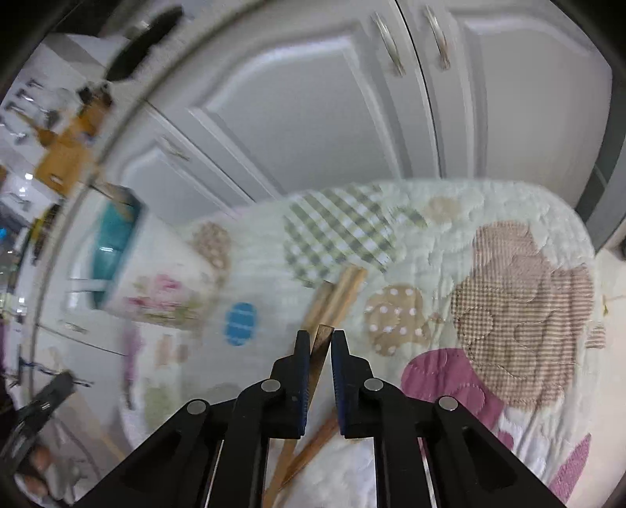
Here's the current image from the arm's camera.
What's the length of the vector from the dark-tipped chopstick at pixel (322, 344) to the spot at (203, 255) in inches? around 9.0 inches
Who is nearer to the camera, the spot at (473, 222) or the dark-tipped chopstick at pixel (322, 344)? the dark-tipped chopstick at pixel (322, 344)
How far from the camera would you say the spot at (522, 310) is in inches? around 4.5 inches
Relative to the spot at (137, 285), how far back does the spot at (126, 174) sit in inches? around 11.8 inches
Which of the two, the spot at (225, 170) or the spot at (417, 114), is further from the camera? the spot at (225, 170)
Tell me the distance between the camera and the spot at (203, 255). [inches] around 11.1 inches
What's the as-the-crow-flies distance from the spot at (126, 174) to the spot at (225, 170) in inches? around 12.4 inches
